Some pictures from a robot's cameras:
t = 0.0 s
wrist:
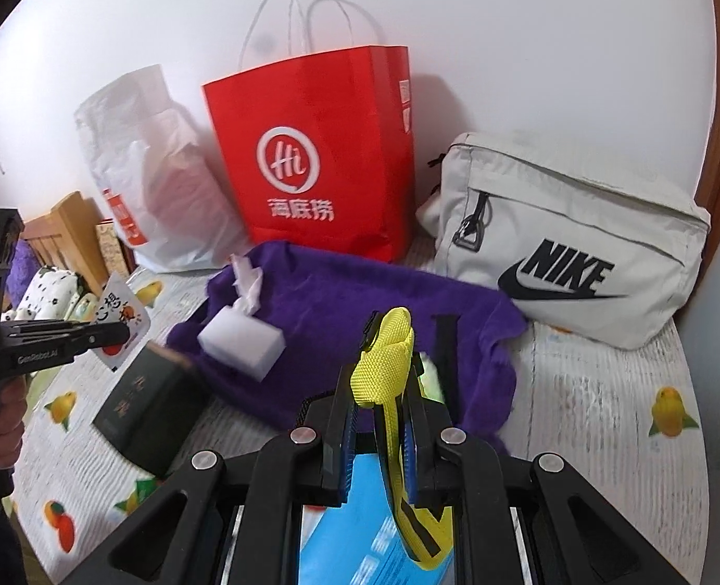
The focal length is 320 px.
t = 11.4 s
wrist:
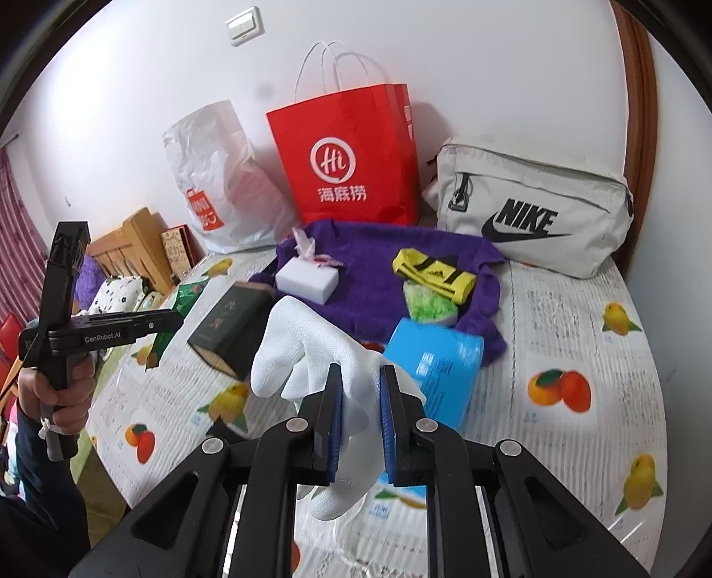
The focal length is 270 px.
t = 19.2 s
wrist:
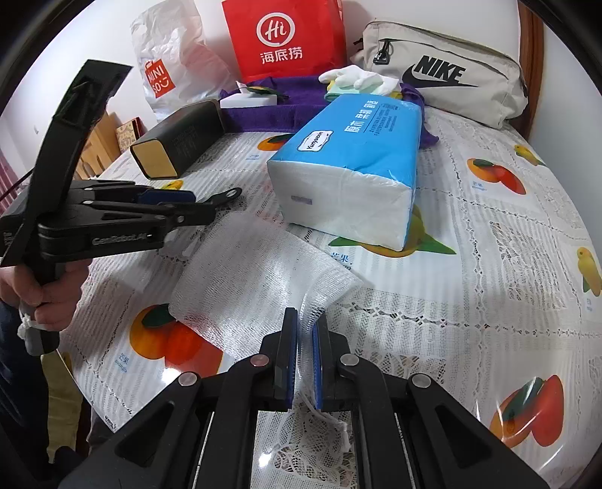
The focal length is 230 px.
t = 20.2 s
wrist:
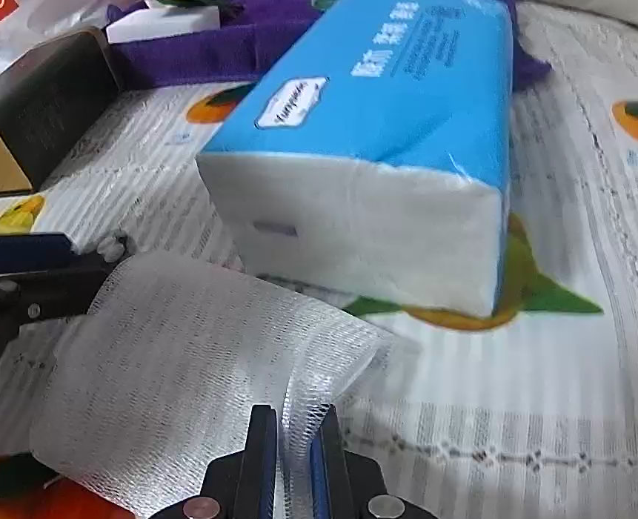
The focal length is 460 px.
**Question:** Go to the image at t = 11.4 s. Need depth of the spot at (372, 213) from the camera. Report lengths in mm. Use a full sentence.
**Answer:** Seen from the camera, the spot at (372, 213) lies at a depth of 469mm.

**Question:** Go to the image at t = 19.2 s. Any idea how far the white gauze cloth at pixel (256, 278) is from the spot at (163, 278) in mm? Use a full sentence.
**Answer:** The 3D distance between the white gauze cloth at pixel (256, 278) and the spot at (163, 278) comes to 81mm.

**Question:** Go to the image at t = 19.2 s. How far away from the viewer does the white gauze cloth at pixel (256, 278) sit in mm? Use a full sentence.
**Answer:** From the lens, the white gauze cloth at pixel (256, 278) is about 144mm away.

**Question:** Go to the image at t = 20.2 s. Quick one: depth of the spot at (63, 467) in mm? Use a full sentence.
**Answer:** Seen from the camera, the spot at (63, 467) lies at a depth of 120mm.

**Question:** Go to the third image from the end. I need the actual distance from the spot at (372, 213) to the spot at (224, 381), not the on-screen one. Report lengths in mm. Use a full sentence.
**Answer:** The distance separating the spot at (372, 213) and the spot at (224, 381) is roughly 363mm.

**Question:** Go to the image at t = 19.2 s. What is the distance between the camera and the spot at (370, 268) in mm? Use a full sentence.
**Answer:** The camera is separated from the spot at (370, 268) by 140mm.

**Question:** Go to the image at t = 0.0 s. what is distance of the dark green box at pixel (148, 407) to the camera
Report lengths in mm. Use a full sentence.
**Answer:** The dark green box at pixel (148, 407) sits 231mm from the camera.

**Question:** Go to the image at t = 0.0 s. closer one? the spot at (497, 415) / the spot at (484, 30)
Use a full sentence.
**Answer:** Of the spot at (497, 415) and the spot at (484, 30), the camera is closer to the spot at (497, 415).

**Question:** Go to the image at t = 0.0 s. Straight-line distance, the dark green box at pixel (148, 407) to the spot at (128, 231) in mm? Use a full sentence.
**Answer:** Between the dark green box at pixel (148, 407) and the spot at (128, 231), the distance is 306mm.

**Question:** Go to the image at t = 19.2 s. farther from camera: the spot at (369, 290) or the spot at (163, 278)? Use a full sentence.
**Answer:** As for the spot at (369, 290) and the spot at (163, 278), the farther away is the spot at (163, 278).

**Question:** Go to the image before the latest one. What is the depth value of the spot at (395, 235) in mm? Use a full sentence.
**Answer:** The depth of the spot at (395, 235) is 135mm.

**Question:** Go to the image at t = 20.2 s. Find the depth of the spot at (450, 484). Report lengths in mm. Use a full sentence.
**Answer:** The camera is separated from the spot at (450, 484) by 105mm.

